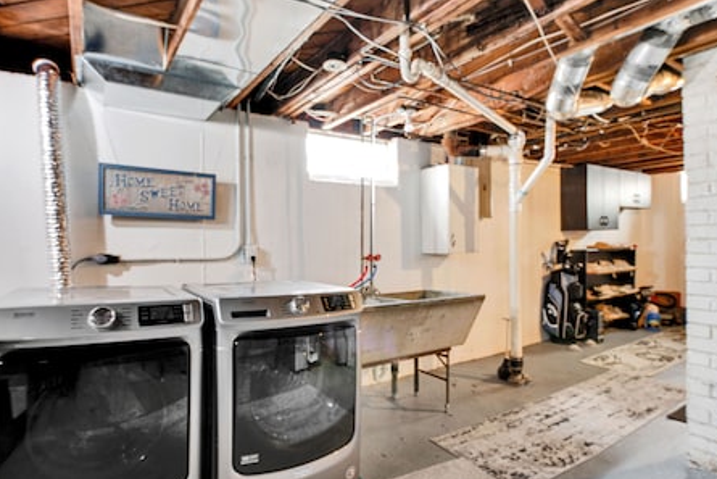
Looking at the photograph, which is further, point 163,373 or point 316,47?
point 316,47

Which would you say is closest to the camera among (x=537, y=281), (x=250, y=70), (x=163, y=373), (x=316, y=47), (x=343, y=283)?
(x=163, y=373)

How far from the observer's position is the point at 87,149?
262 cm

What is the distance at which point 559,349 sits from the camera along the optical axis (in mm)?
5135

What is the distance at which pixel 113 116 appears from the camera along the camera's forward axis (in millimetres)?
2692

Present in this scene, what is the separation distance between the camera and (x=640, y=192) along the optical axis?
627 centimetres

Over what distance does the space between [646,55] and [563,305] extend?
3.79m

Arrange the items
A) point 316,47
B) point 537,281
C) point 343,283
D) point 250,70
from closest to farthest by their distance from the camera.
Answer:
1. point 250,70
2. point 316,47
3. point 343,283
4. point 537,281

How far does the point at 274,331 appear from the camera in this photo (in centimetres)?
187

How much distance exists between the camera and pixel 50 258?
233 centimetres

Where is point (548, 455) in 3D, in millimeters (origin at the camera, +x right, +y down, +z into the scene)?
(1199, 1373, 2532)

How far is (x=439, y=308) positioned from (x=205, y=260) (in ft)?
5.86

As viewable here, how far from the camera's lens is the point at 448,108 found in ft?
11.1

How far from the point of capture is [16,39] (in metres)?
2.49

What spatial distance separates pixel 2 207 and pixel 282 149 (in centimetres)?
186

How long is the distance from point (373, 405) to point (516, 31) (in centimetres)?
283

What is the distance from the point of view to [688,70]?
8.25 ft

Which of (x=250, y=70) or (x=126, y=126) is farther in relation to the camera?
(x=126, y=126)

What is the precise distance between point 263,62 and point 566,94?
1.89 m

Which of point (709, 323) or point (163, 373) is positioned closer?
point (163, 373)

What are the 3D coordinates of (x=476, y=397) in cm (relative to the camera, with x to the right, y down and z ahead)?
(103, 139, 351)

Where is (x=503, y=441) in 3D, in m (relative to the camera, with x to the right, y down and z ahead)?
(0.98, 1.38, 2.73)

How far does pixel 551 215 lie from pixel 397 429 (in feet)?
13.3
